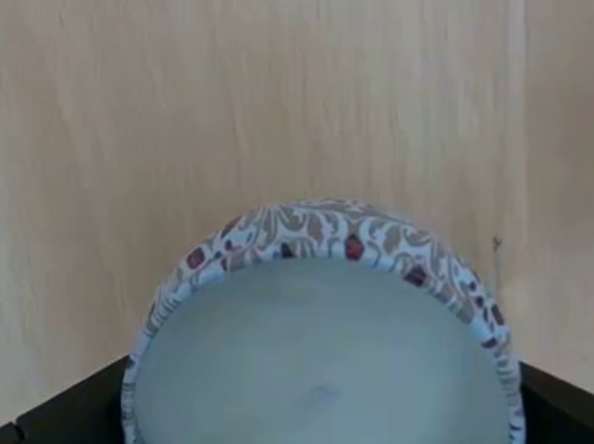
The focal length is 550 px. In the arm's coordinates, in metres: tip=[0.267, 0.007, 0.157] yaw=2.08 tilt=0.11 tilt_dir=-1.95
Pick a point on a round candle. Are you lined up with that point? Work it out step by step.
Round candle: at (325, 410)
Going straight down, the gripper lands at: (307, 374)
Offset right in the picture: about 0.003 m
Offset up in the picture: about 0.001 m
Picture right, in the arm's axes = (cos(yaw), sin(yaw)) = (cos(2.08), sin(2.08)) = (-0.487, 0.873)
Picture up, in the arm's axes = (-sin(yaw), cos(yaw)) = (-0.873, -0.487)
Move = offset right * picture right + offset up * picture up = 0.003 * (-0.487, 0.873) + 0.001 * (-0.873, -0.487) = (-0.002, 0.002) m
Target = tip + move = (0.267, 0.007) + (-0.002, 0.002) = (0.265, 0.009) m
Length of the move = sqrt((-0.002)^2 + 0.002^2) = 0.003 m
Lined up (within 0.02 m)? 0.003 < 0.02, so yes
